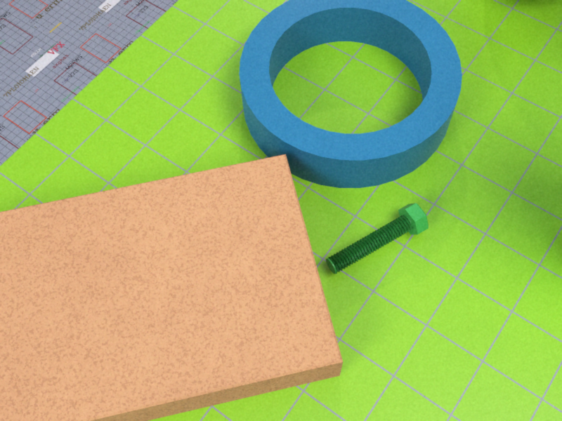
(1) From the camera, how far is pixel x=41, y=312? Reply in plain English.
Solution: Approximately 25.8cm.
(2) What distance separates the bolt at x=381, y=237 from the camera? Reply in plain English.
Solution: I'd estimate 28.4cm.
(3) What is the distance between the camera and pixel x=532, y=132? Reply in plain English.
Solution: Depth: 32.0cm.
(4) depth of pixel x=69, y=40
Reply in plain English.
Solution: I'd say 116.5cm.
(5) Need depth of pixel x=384, y=246 from the camera. Reply in plain English.
Solution: 29.2cm or so.
(6) What's the spatial distance between the bolt at x=381, y=237 and pixel x=41, y=312? Reply in plain English.
Solution: ~14.2cm
(7) What's the distance to pixel x=328, y=164 from the camera position? Reply in plain English.
Solution: About 29.1cm.
